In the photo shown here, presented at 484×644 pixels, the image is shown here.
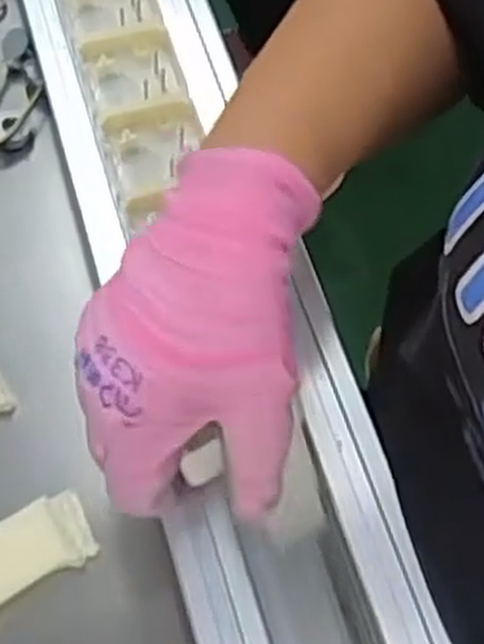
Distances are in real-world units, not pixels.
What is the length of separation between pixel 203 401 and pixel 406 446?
12.0cm

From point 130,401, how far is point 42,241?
1.014 feet

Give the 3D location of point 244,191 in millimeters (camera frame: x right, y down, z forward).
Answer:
(1, -46, 302)

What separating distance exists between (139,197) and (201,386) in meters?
0.156

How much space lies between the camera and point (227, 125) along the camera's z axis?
351 mm

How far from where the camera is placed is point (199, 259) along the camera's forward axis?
301 mm

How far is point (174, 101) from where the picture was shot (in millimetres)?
453

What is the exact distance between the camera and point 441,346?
1.081 feet

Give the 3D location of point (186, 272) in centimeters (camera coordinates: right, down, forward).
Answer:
(-1.9, -1.7, 30.2)

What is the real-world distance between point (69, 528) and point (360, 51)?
1.023 feet

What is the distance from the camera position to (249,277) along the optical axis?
0.986 feet

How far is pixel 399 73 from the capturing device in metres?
0.347

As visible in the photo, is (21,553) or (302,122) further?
(21,553)

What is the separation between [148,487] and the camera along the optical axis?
0.326m

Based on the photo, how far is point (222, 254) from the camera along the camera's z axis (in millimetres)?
299

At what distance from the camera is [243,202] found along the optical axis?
301mm

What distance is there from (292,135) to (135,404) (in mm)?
125

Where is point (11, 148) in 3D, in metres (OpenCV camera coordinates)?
(-0.163, -0.122, 0.603)

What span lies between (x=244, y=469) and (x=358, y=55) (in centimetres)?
16.9
